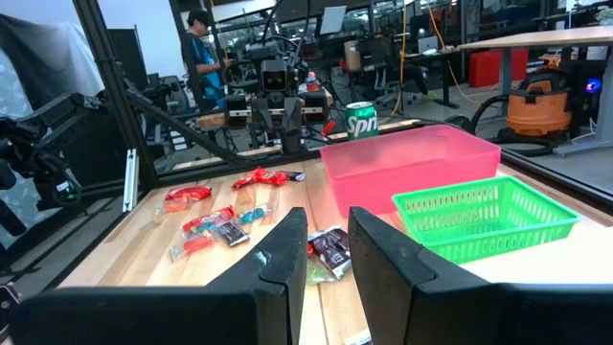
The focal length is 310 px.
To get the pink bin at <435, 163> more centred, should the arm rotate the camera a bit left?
No.
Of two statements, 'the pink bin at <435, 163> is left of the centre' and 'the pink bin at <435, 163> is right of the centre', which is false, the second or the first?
The first.
